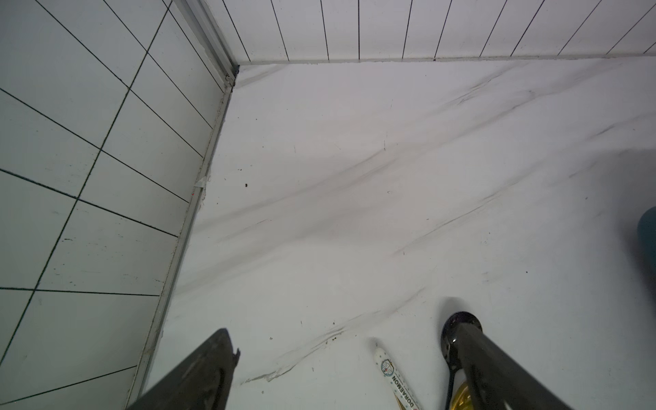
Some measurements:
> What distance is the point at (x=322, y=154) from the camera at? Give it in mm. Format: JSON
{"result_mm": 337}
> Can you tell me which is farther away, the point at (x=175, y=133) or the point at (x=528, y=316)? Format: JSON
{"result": "point at (x=175, y=133)"}
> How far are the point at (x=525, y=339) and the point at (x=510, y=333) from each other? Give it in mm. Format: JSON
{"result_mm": 14}
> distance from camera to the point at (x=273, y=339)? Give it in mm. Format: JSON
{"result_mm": 257}
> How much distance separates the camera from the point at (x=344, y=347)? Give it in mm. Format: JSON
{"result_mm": 249}
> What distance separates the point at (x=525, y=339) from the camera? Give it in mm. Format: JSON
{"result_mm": 240}
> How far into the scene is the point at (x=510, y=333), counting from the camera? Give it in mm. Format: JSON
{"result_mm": 243}
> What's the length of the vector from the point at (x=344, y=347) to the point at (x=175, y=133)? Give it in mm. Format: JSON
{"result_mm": 363}
